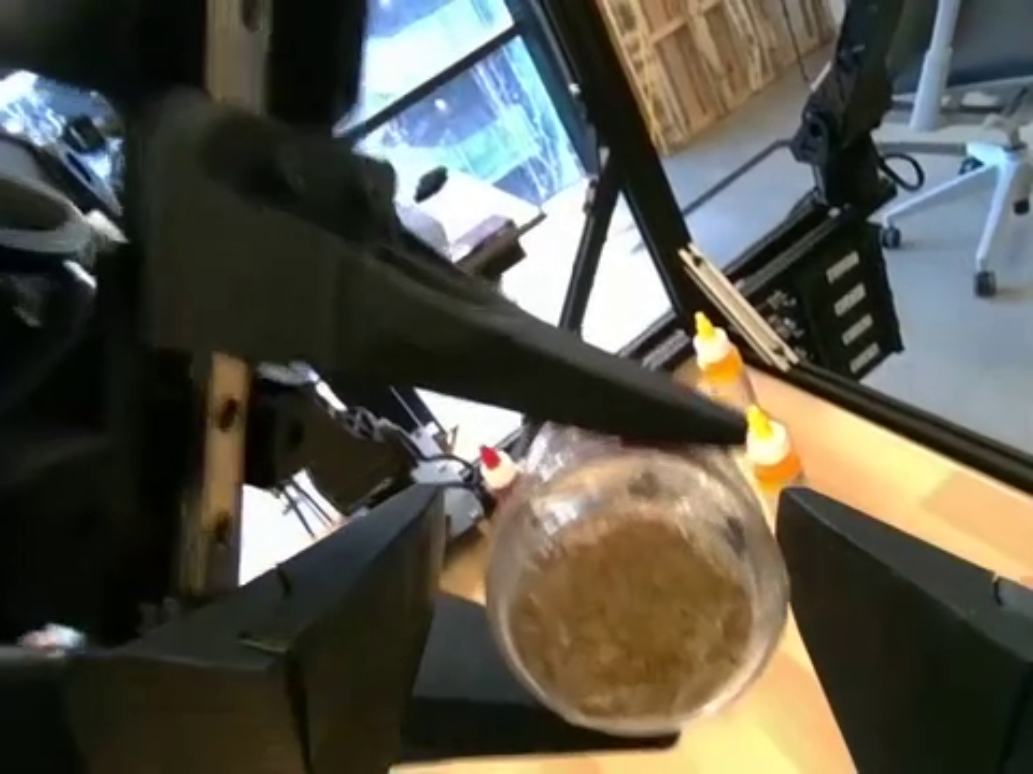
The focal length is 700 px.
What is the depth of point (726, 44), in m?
3.707
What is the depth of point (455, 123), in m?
3.349
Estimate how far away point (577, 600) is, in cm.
8.7
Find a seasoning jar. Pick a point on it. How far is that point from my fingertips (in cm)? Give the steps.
Where the fingertips would meet: at (609, 515), depth ≈ 11.0 cm
Seasoning jar: at (635, 577), depth ≈ 8.6 cm
Forward = object depth - fingertip depth = 8.6 - 11.0 = -2.4 cm
Right of the fingertips ≈ 0.1 cm
Down from the fingertips ≈ 0.3 cm
Distance = sqrt(forward^2 + right^2 + down^2) = sqrt((-2.4)^2 + 0.1^2 + 0.3^2) = 2.4 cm
